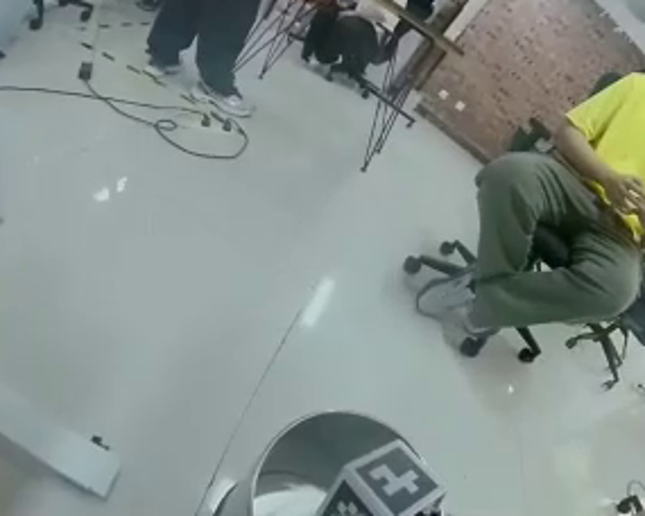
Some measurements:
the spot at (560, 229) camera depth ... 88 cm
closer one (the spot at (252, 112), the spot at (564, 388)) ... The spot at (564, 388)
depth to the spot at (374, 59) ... 306 cm
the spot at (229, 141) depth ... 139 cm
